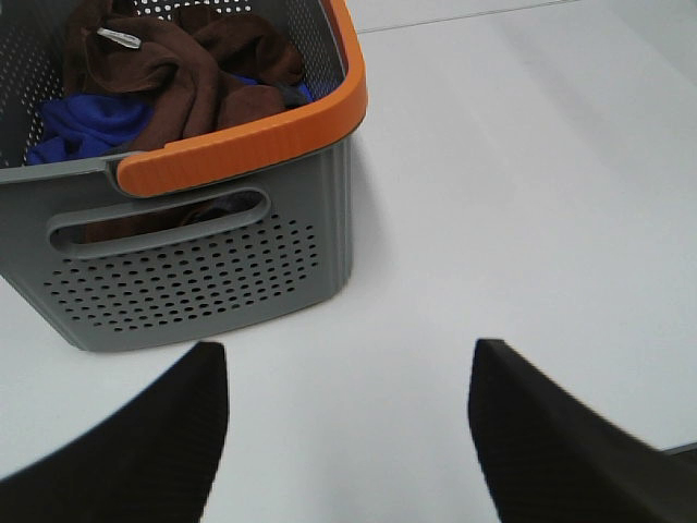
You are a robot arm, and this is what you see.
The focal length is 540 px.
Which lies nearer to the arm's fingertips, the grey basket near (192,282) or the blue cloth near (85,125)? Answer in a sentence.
Of the grey basket near (192,282) and the blue cloth near (85,125), the fingers are closer to the grey basket.
